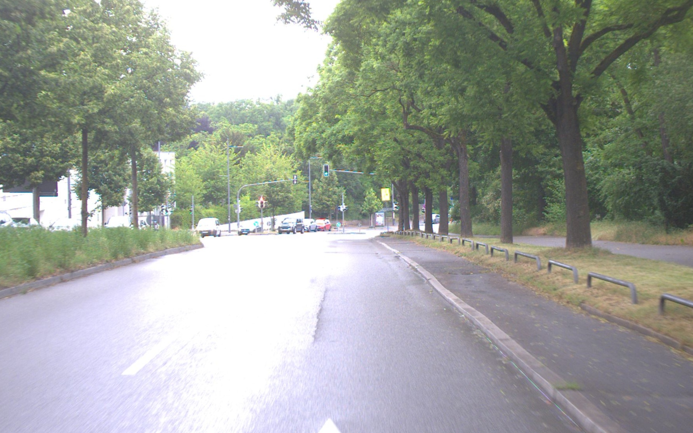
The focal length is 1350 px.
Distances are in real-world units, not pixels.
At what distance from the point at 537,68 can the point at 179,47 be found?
11296 millimetres

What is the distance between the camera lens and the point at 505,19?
29.7m

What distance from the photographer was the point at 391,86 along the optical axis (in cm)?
5109

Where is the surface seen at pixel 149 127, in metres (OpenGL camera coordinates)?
(-4.91, 2.21, -33.52)

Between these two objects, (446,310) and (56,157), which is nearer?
(446,310)

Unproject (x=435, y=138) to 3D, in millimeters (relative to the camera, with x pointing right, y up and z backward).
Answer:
(4010, 3493, -60531)

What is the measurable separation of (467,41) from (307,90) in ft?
121

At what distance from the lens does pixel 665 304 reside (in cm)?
1445

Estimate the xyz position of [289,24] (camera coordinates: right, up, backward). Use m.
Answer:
(-1.01, 3.42, -24.07)

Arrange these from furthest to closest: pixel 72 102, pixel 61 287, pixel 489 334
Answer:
pixel 72 102 > pixel 61 287 > pixel 489 334

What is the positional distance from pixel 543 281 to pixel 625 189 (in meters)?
28.4

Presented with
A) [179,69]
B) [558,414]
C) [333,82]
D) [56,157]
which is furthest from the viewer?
[56,157]

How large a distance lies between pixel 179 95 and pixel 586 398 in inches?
1007

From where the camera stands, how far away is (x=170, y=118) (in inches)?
1380

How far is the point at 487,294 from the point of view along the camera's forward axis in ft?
65.6

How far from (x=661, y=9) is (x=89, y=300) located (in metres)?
12.4

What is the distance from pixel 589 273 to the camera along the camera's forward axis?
790 inches

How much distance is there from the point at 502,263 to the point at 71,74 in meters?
9.47

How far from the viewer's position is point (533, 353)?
11826mm

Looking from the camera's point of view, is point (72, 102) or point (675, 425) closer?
point (675, 425)

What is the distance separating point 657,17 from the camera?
25028mm

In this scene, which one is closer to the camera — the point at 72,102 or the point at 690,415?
the point at 690,415

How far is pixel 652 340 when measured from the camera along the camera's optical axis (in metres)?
12.9
